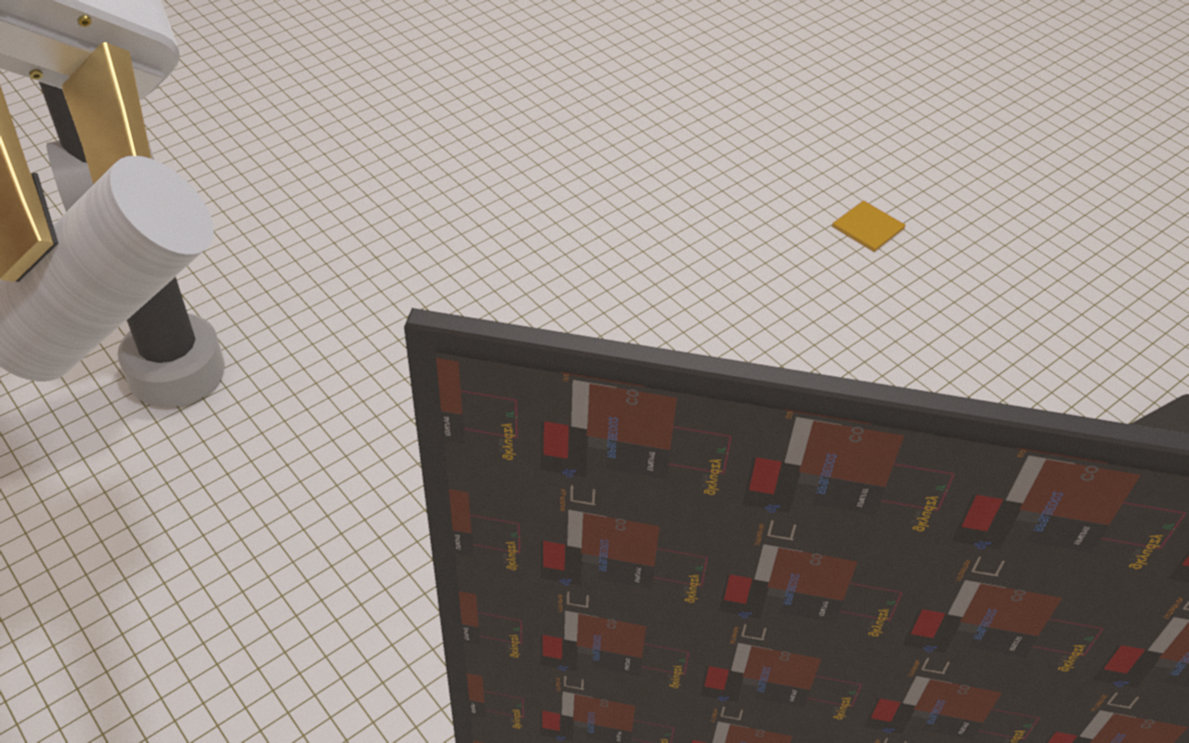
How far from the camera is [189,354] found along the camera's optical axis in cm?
83.4

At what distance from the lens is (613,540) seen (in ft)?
1.267

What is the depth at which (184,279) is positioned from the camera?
935mm

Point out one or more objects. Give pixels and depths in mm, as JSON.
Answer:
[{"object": "tile", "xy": [868, 226], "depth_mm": 1002}]

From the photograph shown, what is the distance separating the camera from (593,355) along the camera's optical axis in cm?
32.3

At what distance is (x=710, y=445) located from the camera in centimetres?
34.1

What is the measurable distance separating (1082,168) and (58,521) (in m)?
0.910

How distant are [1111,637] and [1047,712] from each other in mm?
55

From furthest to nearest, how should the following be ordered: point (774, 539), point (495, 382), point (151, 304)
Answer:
1. point (151, 304)
2. point (774, 539)
3. point (495, 382)

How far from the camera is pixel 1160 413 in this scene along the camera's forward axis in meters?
0.864

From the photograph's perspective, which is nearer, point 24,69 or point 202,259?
point 24,69

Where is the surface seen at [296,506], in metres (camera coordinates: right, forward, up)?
(-0.203, 0.791, -0.092)

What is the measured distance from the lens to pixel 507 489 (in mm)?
376

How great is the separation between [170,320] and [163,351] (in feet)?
0.092

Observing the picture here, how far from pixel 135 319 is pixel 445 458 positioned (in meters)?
0.506

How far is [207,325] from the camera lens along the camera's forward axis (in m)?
0.854

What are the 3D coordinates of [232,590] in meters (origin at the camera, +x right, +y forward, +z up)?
(-0.232, 0.746, -0.140)

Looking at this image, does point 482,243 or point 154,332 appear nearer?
point 154,332
